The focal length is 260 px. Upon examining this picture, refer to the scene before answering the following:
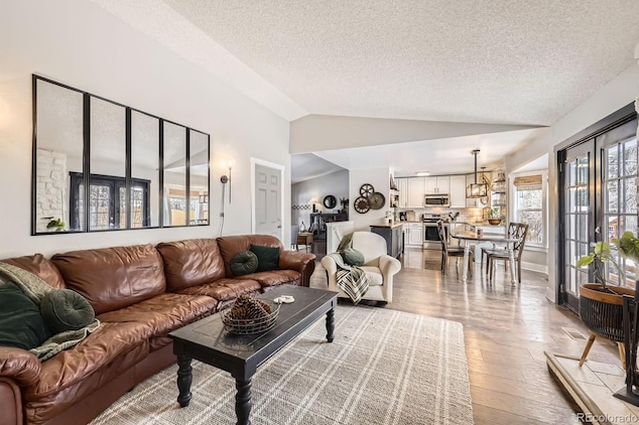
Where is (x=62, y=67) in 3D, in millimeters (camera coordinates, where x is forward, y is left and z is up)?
(2146, 2105, 1186)

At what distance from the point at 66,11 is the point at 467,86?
3.72 metres

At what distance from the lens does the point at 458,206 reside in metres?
7.74

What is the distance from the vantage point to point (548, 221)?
376 centimetres

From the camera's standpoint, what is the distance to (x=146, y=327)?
174 centimetres

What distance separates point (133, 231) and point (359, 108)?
339cm

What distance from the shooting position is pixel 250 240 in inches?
145

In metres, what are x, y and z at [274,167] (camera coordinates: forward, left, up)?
(4.79, 0.82, 0.82)

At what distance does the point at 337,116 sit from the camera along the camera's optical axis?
4708 millimetres

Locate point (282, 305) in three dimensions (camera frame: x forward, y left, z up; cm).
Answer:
(200, 28, -71)

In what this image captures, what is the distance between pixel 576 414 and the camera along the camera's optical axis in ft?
5.04

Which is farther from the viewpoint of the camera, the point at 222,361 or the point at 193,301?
the point at 193,301

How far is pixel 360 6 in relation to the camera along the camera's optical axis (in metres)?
1.88

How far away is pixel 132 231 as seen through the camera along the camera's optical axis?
2.64 metres

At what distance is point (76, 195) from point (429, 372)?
10.4 ft

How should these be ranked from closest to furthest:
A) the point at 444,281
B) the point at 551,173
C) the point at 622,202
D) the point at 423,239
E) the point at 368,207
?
the point at 622,202, the point at 551,173, the point at 444,281, the point at 368,207, the point at 423,239

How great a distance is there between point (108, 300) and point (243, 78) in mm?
3064

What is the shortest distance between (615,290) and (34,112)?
14.1 ft

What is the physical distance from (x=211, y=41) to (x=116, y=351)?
2939 millimetres

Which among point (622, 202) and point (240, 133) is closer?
point (622, 202)

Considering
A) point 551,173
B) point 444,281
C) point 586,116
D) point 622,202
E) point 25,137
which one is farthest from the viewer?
point 444,281

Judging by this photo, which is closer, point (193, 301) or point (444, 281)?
point (193, 301)

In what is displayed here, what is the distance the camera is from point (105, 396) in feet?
5.03
